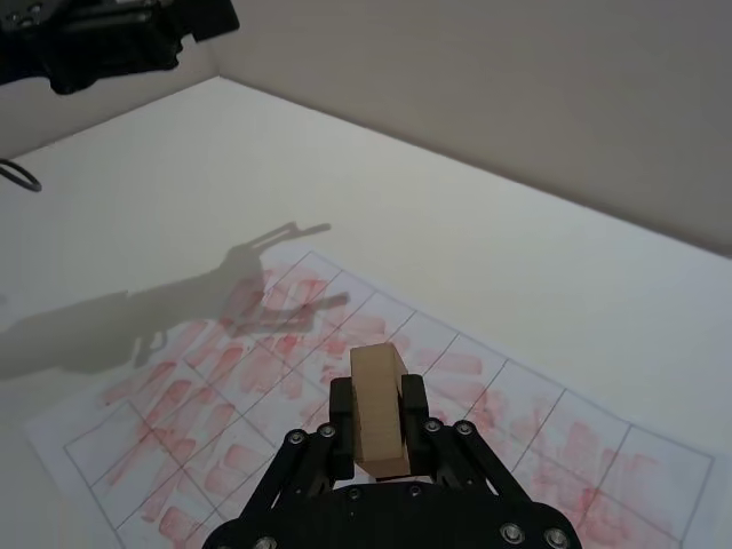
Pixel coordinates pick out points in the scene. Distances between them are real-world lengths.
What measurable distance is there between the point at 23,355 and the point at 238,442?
21.4 centimetres

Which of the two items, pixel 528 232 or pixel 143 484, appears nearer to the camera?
pixel 143 484

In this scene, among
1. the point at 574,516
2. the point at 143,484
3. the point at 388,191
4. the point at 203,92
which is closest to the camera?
the point at 574,516

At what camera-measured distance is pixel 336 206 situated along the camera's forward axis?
0.372m

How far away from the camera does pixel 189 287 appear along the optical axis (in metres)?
0.351

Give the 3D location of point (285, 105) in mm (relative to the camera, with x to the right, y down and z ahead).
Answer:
(-94, -195, 517)

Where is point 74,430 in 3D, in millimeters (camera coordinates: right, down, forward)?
(-184, 98, 281)

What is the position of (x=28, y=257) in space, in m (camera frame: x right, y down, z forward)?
(-0.335, -0.017, 0.441)

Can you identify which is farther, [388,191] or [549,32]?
[388,191]

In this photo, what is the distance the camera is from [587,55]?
0.897ft

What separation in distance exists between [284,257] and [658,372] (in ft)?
0.822

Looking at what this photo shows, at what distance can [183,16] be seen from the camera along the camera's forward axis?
0.562 ft

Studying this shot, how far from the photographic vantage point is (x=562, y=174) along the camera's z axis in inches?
13.03

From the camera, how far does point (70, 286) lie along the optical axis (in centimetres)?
39.0

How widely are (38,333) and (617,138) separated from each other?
0.447m

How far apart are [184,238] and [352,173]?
0.160 meters

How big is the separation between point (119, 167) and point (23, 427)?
13.25 inches

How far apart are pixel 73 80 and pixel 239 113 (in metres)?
0.374

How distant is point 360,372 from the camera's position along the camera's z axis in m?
0.168

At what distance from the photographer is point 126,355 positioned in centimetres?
31.5

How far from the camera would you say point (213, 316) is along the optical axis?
1.055ft

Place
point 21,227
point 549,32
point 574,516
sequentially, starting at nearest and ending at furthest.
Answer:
point 574,516 → point 549,32 → point 21,227

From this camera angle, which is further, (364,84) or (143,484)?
(364,84)
